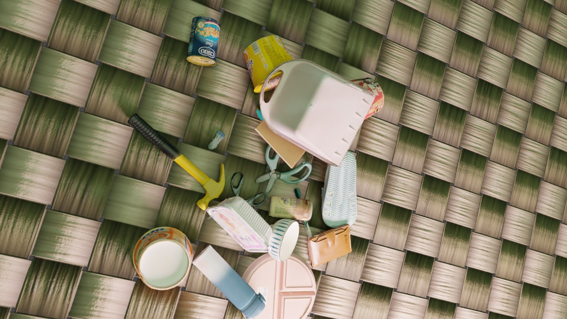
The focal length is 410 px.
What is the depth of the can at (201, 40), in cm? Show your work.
Edges: (207, 16), (200, 65)
Real span across the view ≈ 13.0 cm
Span in the image = √((207 - 200)² + (65 - 16)²) = 49 px
Distance = focal length · real span / span in the image = 410 · 13.0 / 49 = 108.8 cm
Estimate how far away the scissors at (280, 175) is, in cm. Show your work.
Edges: (264, 153), (310, 172)
Real span across the view ≈ 14.1 cm
Span in the image = √((310 - 264)² + (172 - 153)²) = 50 px
Distance = focal length · real span / span in the image = 410 · 14.1 / 50 = 115.6 cm
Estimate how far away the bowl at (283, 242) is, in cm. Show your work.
Edges: (286, 218), (280, 261)
Real span across the view ≈ 11.7 cm
Span in the image = √((286 - 280)² + (261 - 218)²) = 43 px
Distance = focal length · real span / span in the image = 410 · 11.7 / 43 = 111.6 cm
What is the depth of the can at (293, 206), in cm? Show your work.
Edges: (269, 205), (312, 211)
Real span across the view ≈ 12.0 cm
Span in the image = √((312 - 269)² + (211 - 205)²) = 43 px
Distance = focal length · real span / span in the image = 410 · 12.0 / 43 = 114.4 cm
